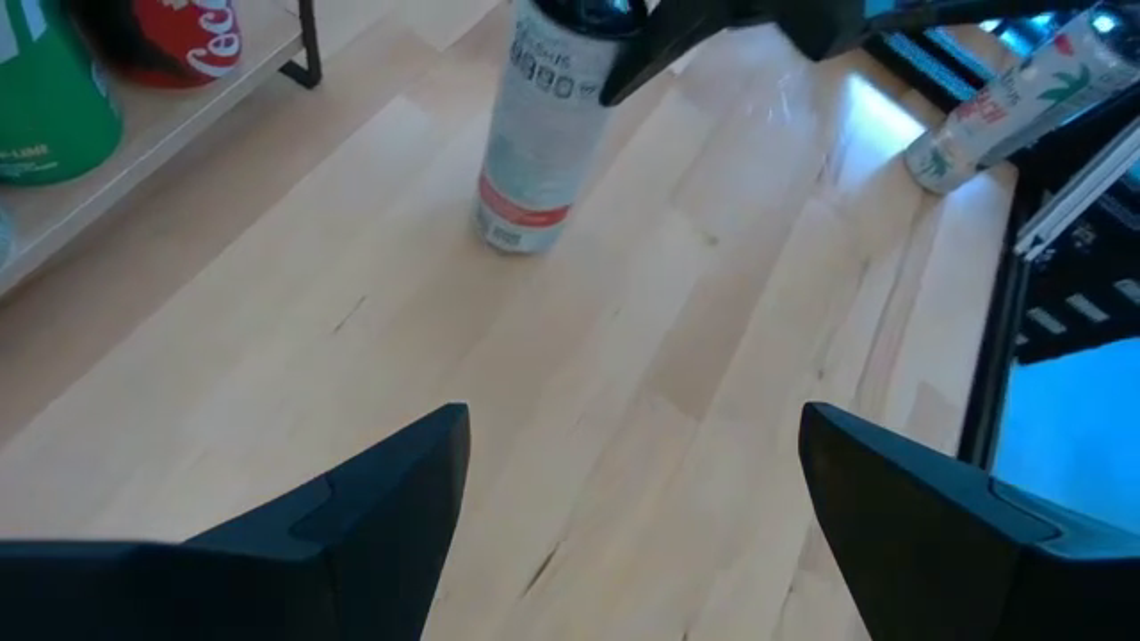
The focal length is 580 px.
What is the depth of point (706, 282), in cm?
40.2
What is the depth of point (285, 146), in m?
0.34
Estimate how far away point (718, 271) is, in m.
0.41
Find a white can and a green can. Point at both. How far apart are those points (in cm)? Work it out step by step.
White can: pixel (553, 116), depth ≈ 25.5 cm
Green can: pixel (61, 121), depth ≈ 22.7 cm
Gap across the image ≈ 19.5 cm
Depth gap = 25.5 − 22.7 = 2.8 cm
Straight-line distance = √(gap across the image² + depth gap²) = √(19.5² + 2.8²) = 19.7 cm
